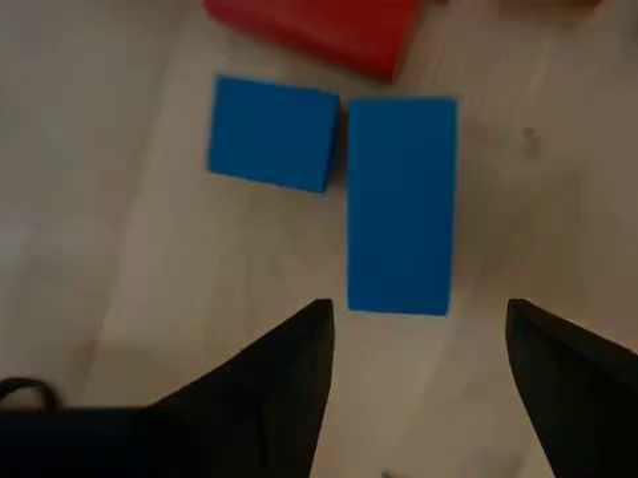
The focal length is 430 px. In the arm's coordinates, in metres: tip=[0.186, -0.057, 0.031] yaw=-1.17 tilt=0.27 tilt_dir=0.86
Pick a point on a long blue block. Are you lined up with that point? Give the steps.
Long blue block: at (402, 203)
Where the gripper would land: (425, 310)
Gap right in the image ~ -0.006 m
Gap up in the image ~ 0.029 m
Image right, in the arm's axes = (cos(yaw), sin(yaw)) = (cos(-1.17), sin(-1.17)) = (0.390, -0.921)
Image up, in the arm's axes = (-sin(yaw), cos(yaw)) = (0.921, 0.390)
Move = gap right * image right + gap up * image up = -0.006 * (0.390, -0.921) + 0.029 * (0.921, 0.390) = (0.024, 0.017) m
New position = tip + move = (0.186, -0.057) + (0.024, 0.017) = (0.210, -0.040) m
Distance to move = sqrt(0.024**2 + 0.017**2) = 0.029 m
Lined up (within 0.02 m)? 0.029 >= 0.02, so no
